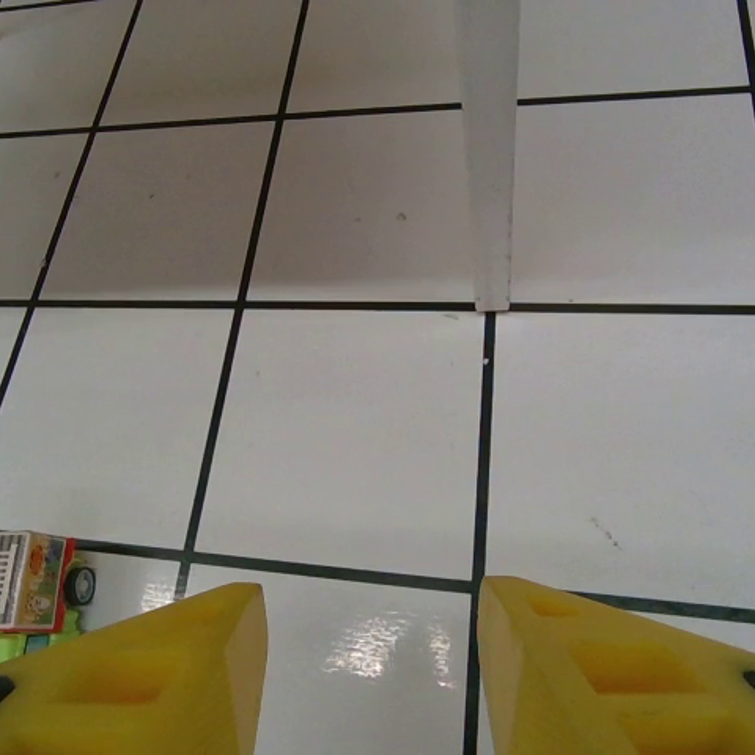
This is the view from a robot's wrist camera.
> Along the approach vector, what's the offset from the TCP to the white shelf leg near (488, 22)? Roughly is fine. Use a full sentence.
The forward distance from the fingertips along the gripper's pointing direction to the white shelf leg near (488, 22) is 70mm.
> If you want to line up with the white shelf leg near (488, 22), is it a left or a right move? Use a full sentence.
The white shelf leg near (488, 22) lies to the gripper's right.
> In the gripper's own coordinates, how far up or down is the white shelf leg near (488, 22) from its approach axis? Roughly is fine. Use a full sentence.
The gripper's vertical error to the white shelf leg near (488, 22), expressed in its own frame, is 82mm up.
